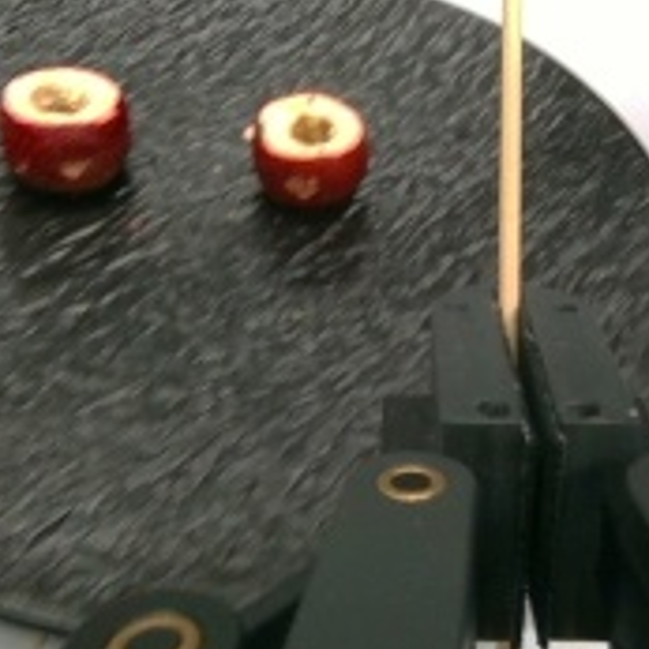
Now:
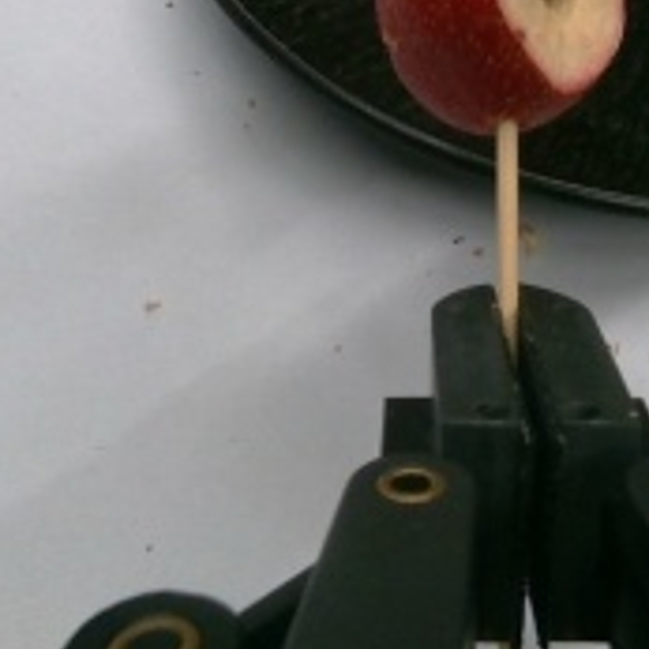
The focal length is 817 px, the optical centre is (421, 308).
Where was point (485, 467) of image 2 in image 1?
on the gripper
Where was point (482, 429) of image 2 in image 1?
on the gripper
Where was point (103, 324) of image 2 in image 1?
out of view
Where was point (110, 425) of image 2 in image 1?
out of view
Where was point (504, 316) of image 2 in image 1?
on the gripper
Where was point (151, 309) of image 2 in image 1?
out of view
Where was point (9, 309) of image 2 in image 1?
out of view
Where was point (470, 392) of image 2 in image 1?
on the gripper
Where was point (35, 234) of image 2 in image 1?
out of view
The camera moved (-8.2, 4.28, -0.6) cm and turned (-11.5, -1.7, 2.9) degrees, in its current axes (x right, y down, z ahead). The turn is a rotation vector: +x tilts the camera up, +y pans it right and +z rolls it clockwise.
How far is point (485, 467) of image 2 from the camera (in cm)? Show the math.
Same point in image 1: it moves with the camera, so can't triangulate
Depth ≈ 7.8 cm
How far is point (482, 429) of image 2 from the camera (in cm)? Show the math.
Same point in image 1: it moves with the camera, so can't triangulate
Depth ≈ 7.8 cm
